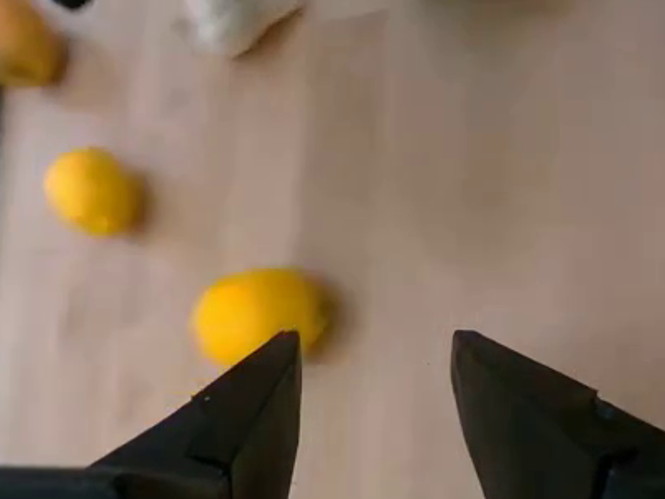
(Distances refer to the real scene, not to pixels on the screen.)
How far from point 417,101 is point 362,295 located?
0.105 metres

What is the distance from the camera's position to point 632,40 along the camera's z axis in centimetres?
24.2

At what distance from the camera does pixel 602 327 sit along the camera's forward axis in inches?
8.94

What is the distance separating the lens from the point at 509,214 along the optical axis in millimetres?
253

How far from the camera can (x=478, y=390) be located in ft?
0.305

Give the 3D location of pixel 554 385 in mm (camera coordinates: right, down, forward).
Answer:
(33, 20, 79)

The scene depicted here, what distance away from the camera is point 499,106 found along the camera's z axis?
26.4 cm

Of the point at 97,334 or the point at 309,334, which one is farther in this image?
the point at 97,334

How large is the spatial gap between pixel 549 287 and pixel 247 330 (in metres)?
0.139

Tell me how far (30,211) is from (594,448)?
44.5 cm

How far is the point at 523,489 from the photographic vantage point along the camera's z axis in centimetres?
7.7

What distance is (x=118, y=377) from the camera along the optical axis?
345 mm

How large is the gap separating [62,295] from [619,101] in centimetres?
36.6

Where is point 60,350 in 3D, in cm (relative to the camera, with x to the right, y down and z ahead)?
(-19.3, 7.2, 37.5)

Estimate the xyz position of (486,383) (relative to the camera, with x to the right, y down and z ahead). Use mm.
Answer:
(26, 22, 89)

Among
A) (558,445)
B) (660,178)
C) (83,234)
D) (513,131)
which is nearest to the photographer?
(558,445)

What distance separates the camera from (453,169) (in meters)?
0.269

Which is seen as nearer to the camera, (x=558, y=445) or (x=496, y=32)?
(x=558, y=445)

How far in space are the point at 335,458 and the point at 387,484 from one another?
0.029m

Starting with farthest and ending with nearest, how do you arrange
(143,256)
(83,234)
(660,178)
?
(83,234)
(143,256)
(660,178)

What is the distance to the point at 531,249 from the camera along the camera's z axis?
24.6 centimetres

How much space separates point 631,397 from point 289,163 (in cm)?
20.7
